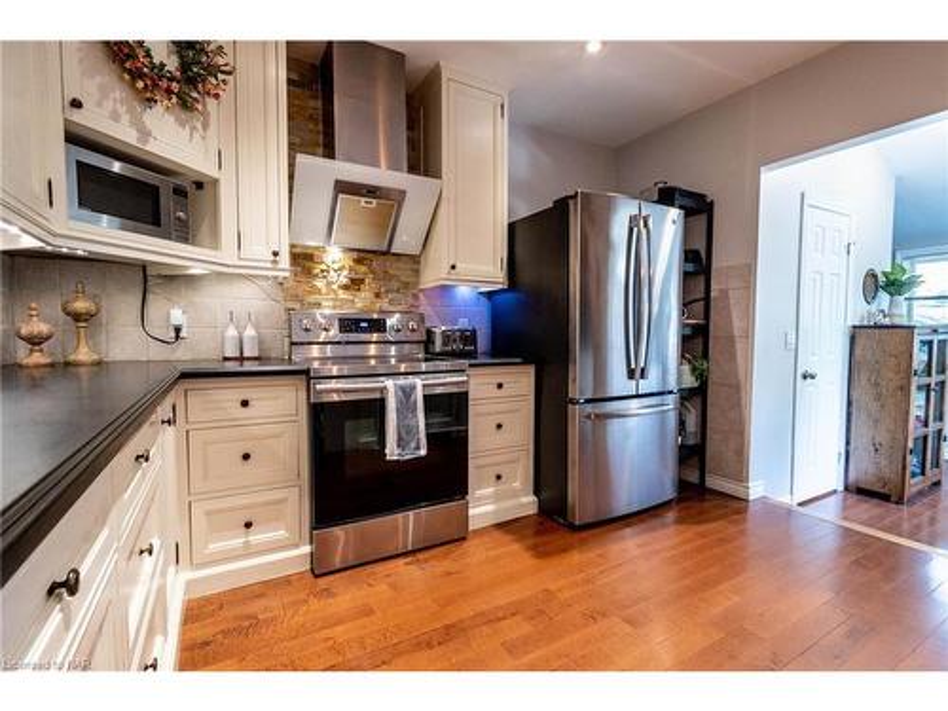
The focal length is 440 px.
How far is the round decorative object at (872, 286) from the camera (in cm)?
354.3
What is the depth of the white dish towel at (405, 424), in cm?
204.7
